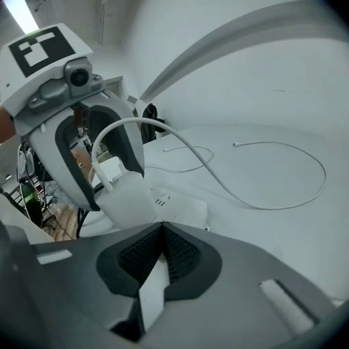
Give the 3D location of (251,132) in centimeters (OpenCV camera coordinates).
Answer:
(39.4, -20.6, 43.6)

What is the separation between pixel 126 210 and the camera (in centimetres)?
9.4

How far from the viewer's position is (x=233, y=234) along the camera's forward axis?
116 millimetres

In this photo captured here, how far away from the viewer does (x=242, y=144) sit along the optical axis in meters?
0.340

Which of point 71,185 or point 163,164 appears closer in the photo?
point 71,185

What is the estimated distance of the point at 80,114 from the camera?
8.2cm

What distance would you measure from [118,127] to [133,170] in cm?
5.2

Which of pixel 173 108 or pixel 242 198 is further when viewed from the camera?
pixel 173 108

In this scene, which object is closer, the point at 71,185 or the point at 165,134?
the point at 71,185

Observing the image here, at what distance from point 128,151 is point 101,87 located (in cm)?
8.6

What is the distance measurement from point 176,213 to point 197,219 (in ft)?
0.103

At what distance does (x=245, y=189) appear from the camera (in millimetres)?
176

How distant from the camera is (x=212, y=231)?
0.131 meters

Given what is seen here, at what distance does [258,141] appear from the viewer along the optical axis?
0.334m

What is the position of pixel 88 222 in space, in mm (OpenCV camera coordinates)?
(-201, 117, 182)

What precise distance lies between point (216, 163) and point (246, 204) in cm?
15.1

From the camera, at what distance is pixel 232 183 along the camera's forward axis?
0.654ft

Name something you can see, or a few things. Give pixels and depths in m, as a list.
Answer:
- charger (120, 198): 0.089 m
